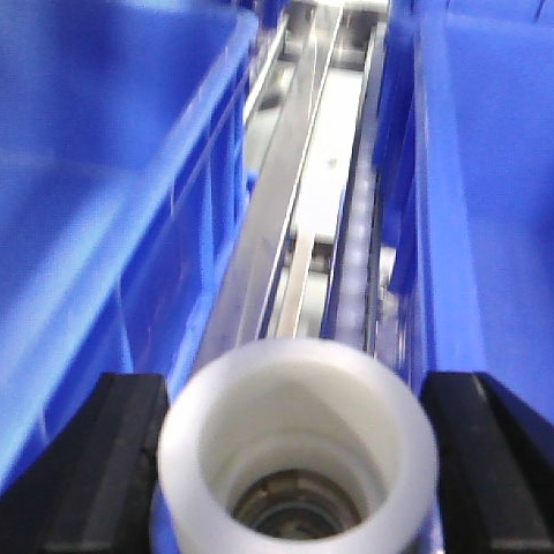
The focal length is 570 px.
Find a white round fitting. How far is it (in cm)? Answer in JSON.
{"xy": [307, 414], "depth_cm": 10.8}
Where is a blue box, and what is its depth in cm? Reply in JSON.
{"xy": [87, 193], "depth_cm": 50.5}
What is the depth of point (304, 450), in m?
0.110
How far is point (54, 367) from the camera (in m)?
0.171
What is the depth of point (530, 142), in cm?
44.5
